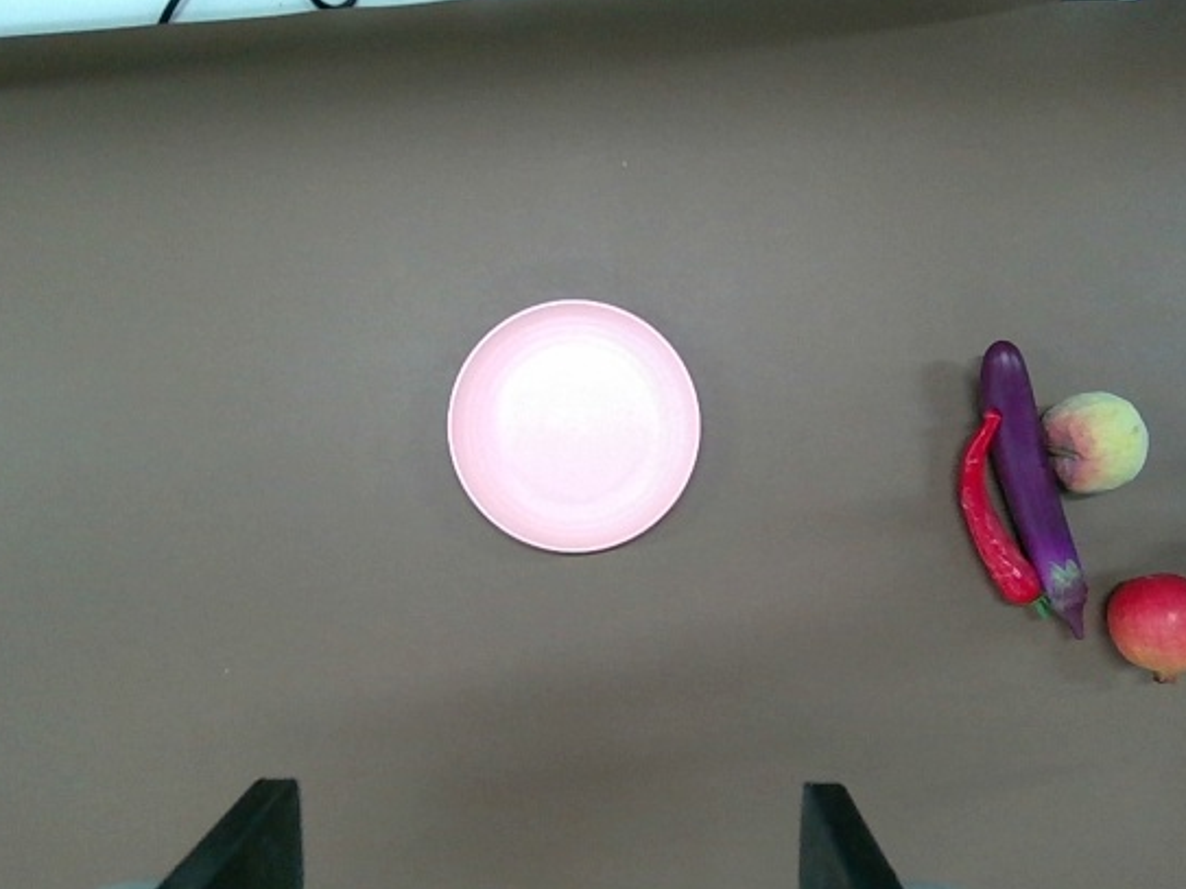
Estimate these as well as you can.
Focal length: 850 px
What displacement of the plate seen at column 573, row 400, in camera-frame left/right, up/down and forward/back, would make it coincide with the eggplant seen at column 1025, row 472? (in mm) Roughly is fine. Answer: right: 360 millimeters, down: 58 millimeters, back: 8 millimeters
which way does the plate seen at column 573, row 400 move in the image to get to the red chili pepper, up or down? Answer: down
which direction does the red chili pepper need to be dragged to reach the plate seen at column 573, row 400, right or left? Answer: left
